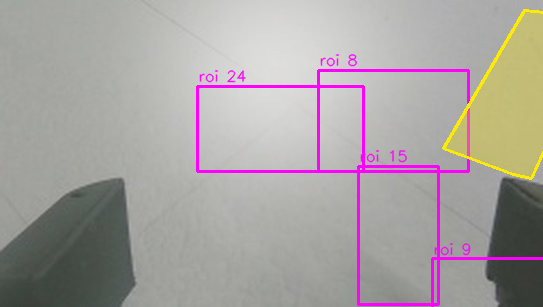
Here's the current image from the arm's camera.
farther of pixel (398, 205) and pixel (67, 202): pixel (398, 205)
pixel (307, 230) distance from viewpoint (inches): 5.5
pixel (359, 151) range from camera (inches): 6.2
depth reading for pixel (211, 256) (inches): 5.3
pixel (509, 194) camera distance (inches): 3.5
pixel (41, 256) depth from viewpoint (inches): 2.6
